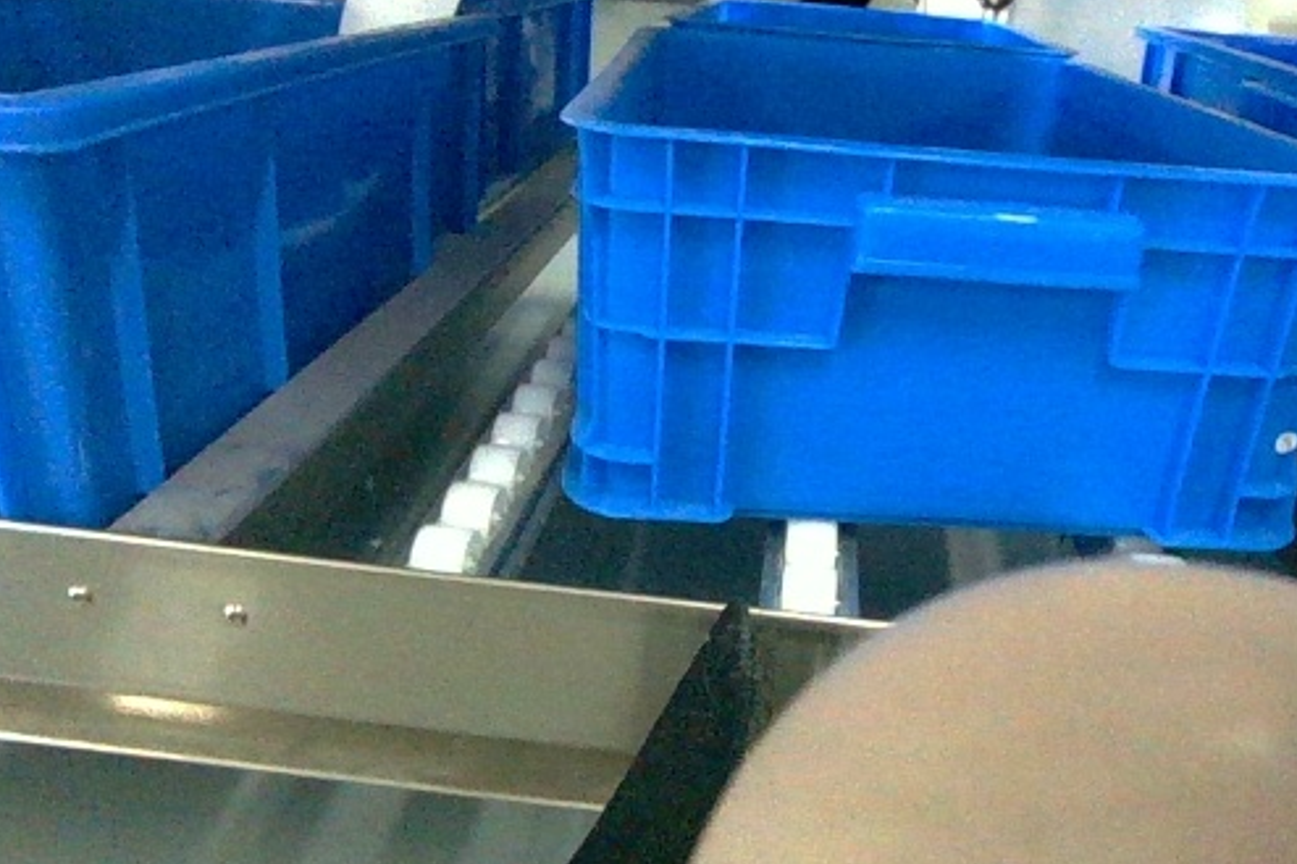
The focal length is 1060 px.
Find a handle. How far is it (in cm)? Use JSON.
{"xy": [954, 240], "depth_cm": 38.3}
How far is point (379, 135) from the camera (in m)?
0.582
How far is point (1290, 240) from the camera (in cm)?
40.0
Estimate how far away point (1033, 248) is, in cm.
38.4
